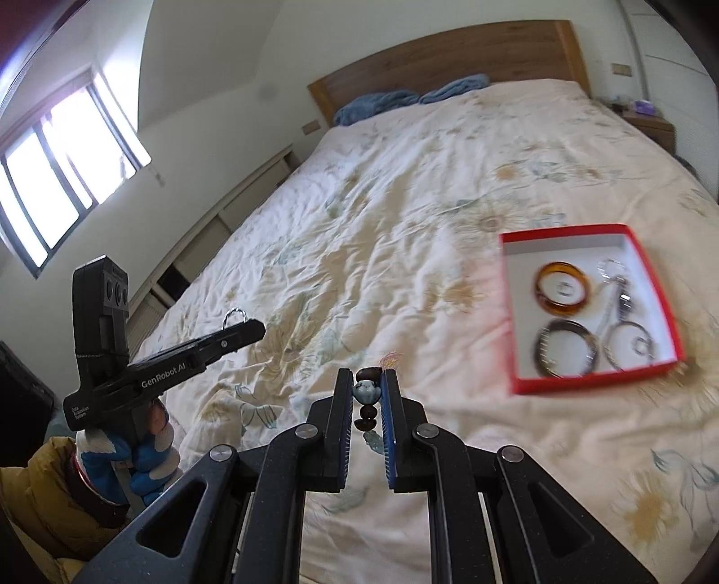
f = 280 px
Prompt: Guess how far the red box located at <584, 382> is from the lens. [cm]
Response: 18.9cm

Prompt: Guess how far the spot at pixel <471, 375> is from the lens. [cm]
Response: 27.7cm

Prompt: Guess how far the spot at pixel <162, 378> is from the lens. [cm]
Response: 12.7cm

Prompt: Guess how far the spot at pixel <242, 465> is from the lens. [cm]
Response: 6.6cm

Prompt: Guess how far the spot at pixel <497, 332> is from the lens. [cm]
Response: 29.4cm

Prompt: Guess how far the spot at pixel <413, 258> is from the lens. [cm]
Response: 45.0cm

